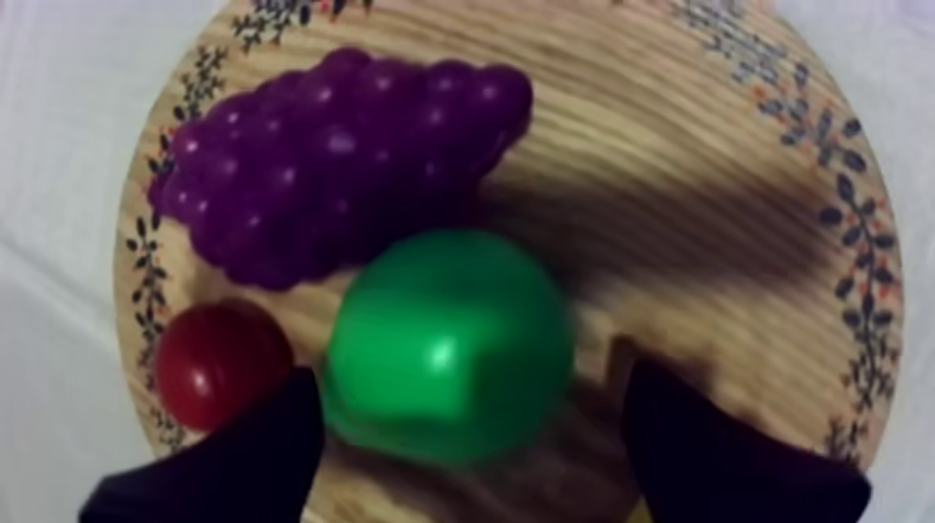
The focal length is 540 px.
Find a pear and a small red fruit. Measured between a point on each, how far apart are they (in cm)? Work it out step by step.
Pear: pixel (447, 347), depth: about 12.5 cm
Small red fruit: pixel (220, 365), depth: about 17.3 cm
Difference in the image plane: about 8.3 cm
Depth difference = 17.3 - 12.5 = 4.8 cm
Distance = sqrt(difference in the image plane^2 + depth difference^2) = sqrt(8.3^2 + 4.8^2) = 9.6 cm
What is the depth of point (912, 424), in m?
0.152
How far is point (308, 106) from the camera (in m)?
0.141
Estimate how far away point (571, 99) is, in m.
0.171
